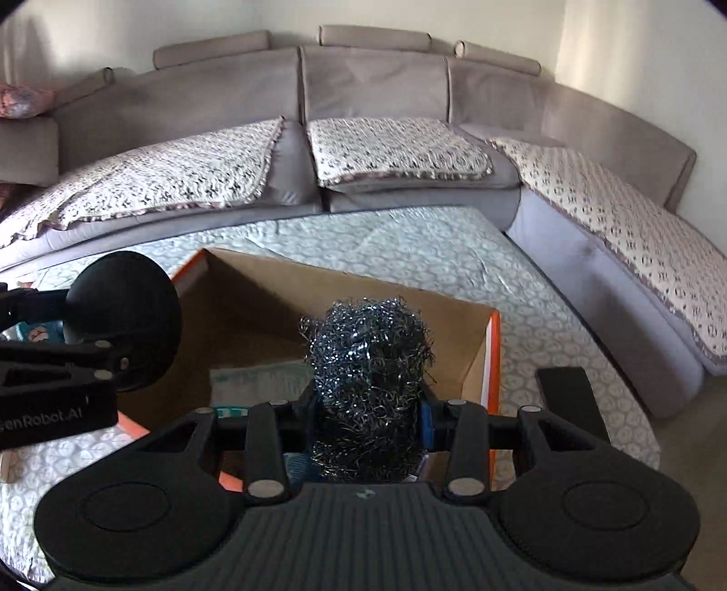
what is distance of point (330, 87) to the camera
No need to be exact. about 130 centimetres
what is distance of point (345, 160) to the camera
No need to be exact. about 92 centimetres
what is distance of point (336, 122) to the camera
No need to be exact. about 123 centimetres
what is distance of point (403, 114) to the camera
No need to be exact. about 145 centimetres
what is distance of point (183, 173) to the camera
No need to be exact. about 81 centimetres
